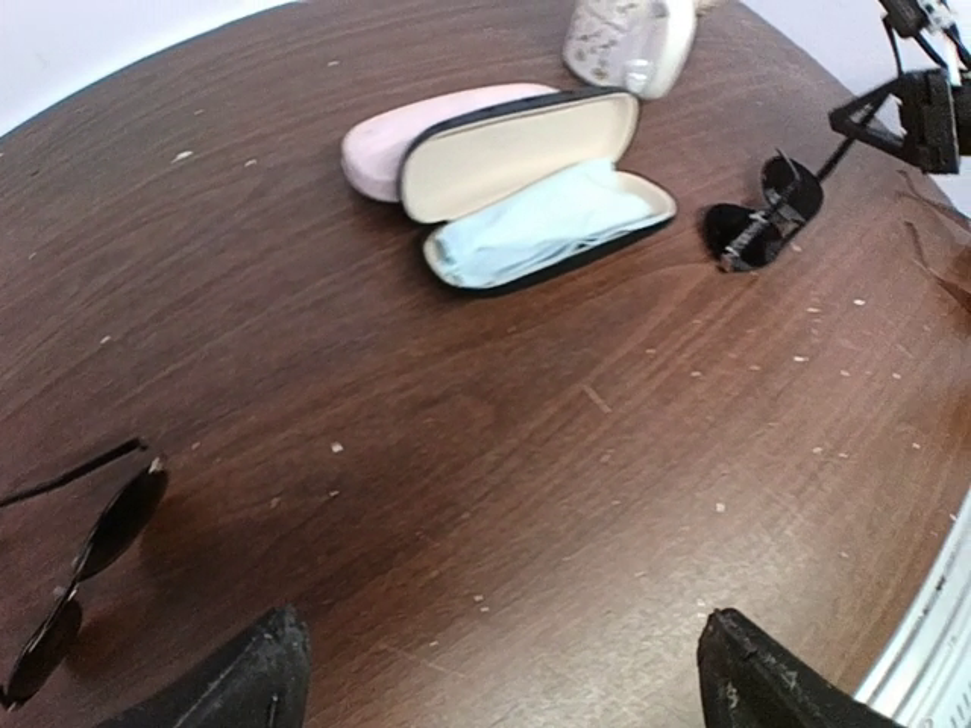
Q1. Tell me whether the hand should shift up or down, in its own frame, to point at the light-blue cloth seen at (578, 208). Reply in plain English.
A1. To aim directly at the light-blue cloth seen at (578, 208), the end effector must shift, in its own frame, up.

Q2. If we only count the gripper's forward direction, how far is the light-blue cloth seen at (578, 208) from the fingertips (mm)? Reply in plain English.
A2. In the pointing direction, the distance still to close between the jaws and the light-blue cloth seen at (578, 208) is 243 mm.

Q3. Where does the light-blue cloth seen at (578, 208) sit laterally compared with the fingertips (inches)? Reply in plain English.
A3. Measured left/right from the fingertips, the light-blue cloth seen at (578, 208) sits 1.7 in right.

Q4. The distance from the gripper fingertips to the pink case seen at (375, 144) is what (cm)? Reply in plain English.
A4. The pink case seen at (375, 144) lies roughly 25.2 cm from the fingertips.

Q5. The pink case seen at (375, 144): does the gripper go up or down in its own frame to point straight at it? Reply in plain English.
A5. In the gripper frame, the vertical direction toward the pink case seen at (375, 144) is up.

